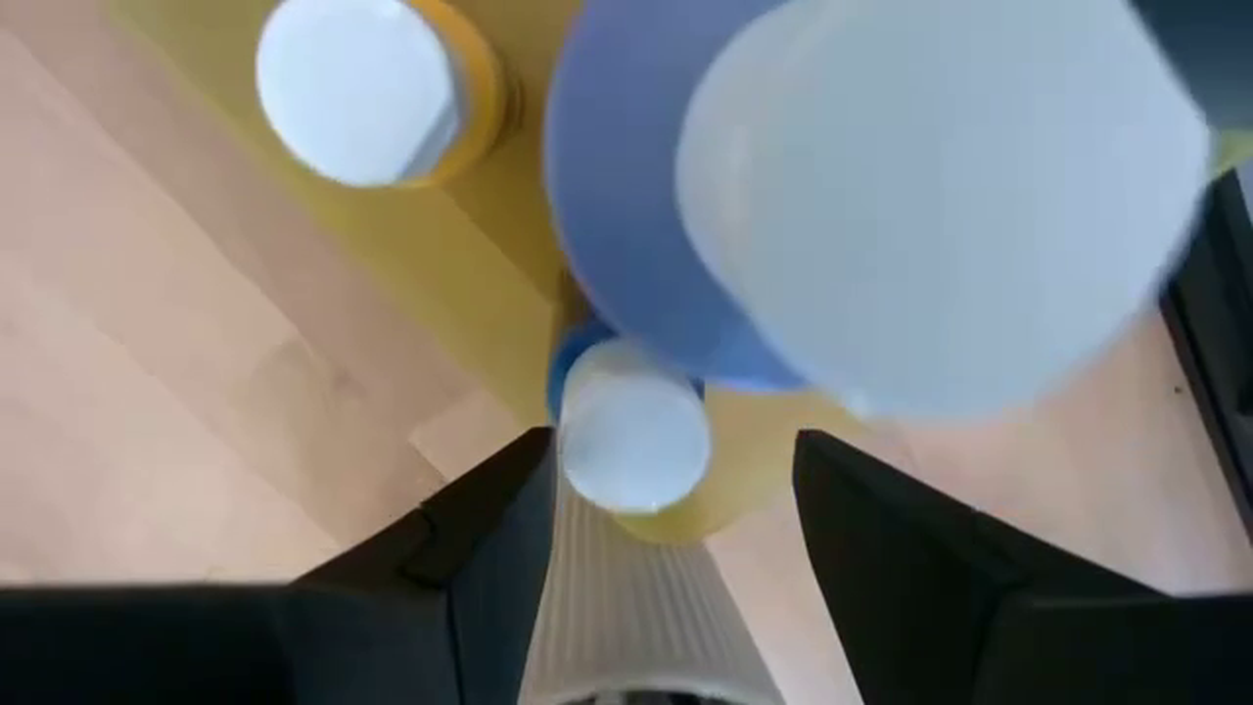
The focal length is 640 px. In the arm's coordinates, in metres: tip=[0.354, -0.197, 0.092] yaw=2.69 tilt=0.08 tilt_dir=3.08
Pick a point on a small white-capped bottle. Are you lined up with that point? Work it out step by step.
Small white-capped bottle: pixel (631, 441)
Spot straight below the gripper: (682, 446)
Gap right in the image ≈ -0.008 m
Gap up in the image ≈ 0.001 m
Image right, in the arm's axes = (cos(yaw), sin(yaw)) = (cos(2.69), sin(2.69)) = (-0.900, 0.436)
Image up, in the arm's axes = (-sin(yaw), cos(yaw)) = (-0.436, -0.900)
Move = gap right × image right + gap up × image up = -0.008 × (-0.900, 0.436) + 0.001 × (-0.436, -0.900) = (0.007, -0.004) m
Goal = tip + move = (0.354, -0.197) + (0.007, -0.004) = (0.361, -0.201) m
Distance to move = √(0.007² + (-0.004)²) = 0.008 m
Lined up (within 0.02 m)? 0.008 < 0.02, so yes
